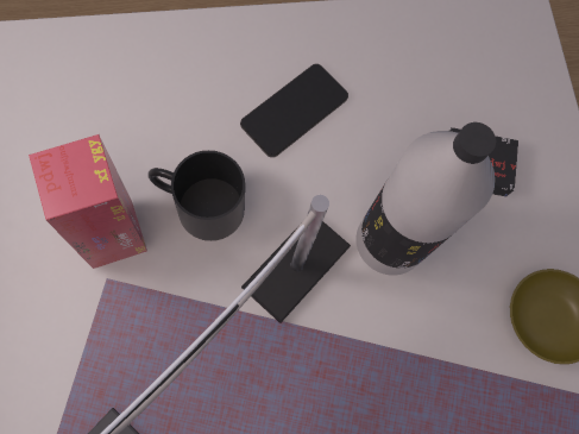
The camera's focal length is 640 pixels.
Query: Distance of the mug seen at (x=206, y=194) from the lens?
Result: 81.4 centimetres
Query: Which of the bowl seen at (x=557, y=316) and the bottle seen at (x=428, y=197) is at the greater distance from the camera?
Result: The bowl
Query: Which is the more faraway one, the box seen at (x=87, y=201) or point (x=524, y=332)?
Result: Point (x=524, y=332)
